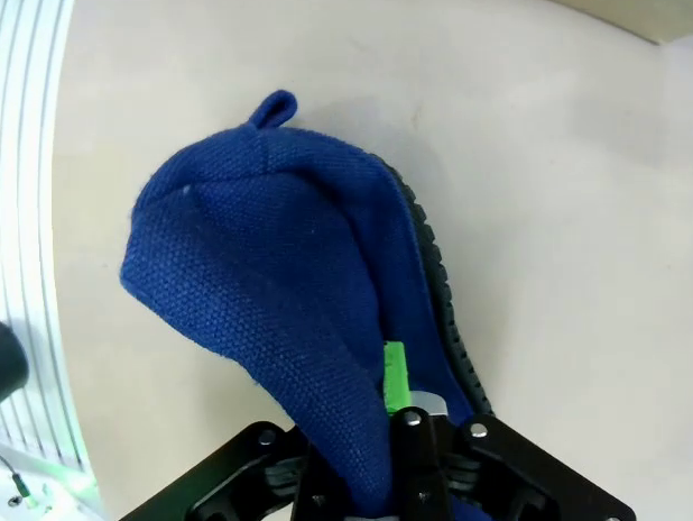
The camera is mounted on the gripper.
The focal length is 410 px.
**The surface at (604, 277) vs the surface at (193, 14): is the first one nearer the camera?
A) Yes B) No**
B

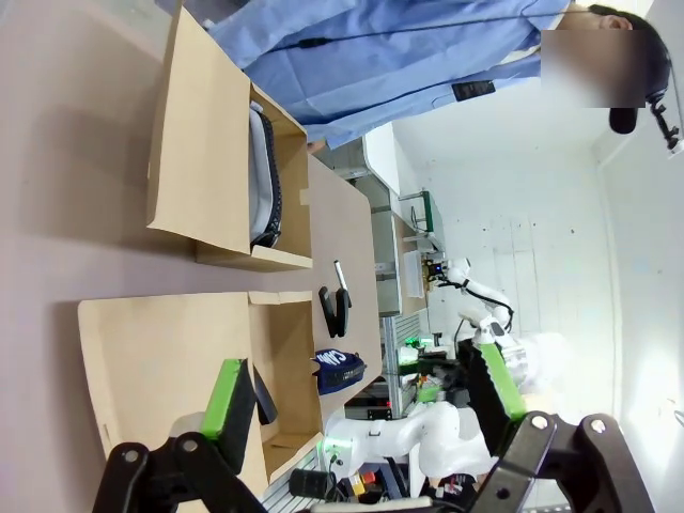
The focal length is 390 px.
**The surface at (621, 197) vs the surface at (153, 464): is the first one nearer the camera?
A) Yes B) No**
B

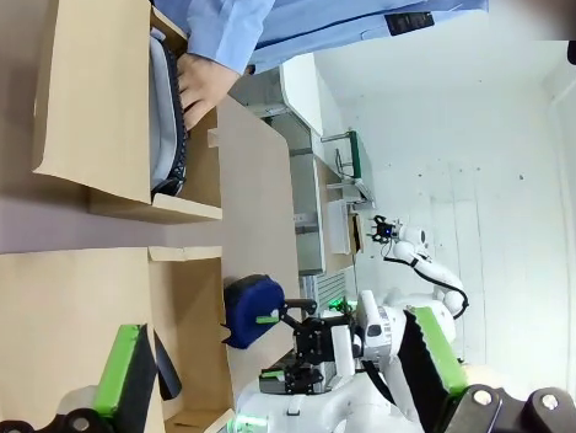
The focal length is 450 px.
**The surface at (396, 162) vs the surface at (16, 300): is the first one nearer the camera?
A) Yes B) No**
B

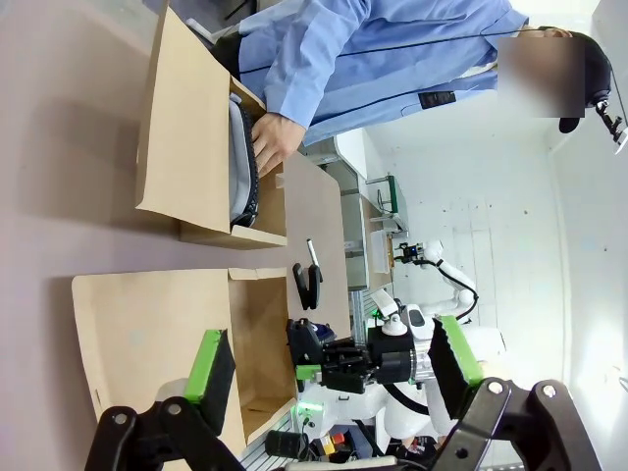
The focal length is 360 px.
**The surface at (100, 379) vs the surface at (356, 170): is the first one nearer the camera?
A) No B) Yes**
B

